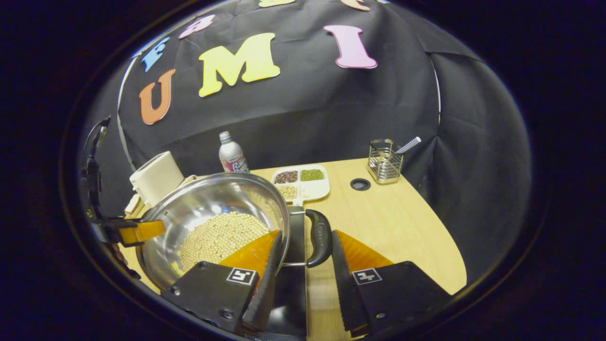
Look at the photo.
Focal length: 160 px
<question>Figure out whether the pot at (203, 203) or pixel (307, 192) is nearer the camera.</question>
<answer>The pot at (203, 203) is closer.</answer>
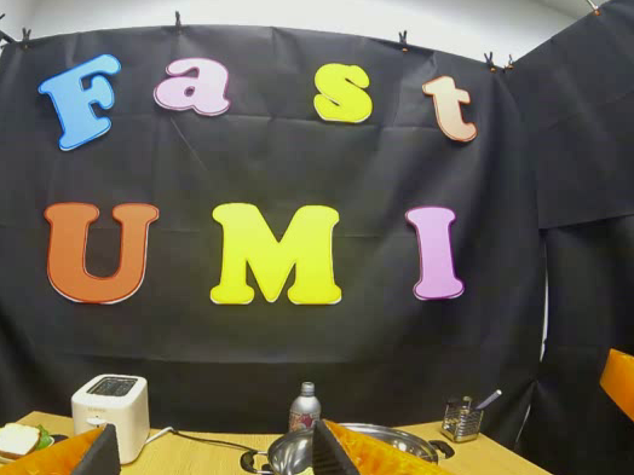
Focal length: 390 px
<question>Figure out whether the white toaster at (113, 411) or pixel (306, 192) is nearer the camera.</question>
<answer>The white toaster at (113, 411) is closer.</answer>
